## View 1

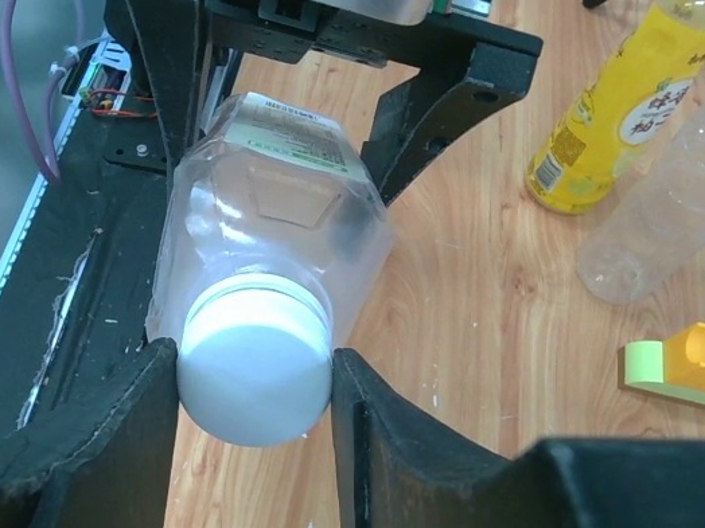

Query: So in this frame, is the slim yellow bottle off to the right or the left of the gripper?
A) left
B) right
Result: B) right
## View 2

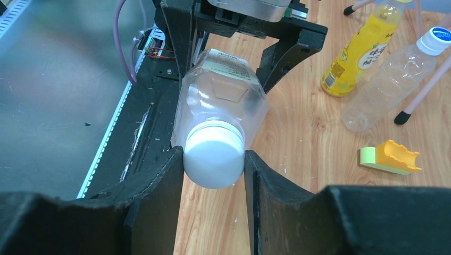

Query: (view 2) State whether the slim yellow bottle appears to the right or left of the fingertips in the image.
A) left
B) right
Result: B) right
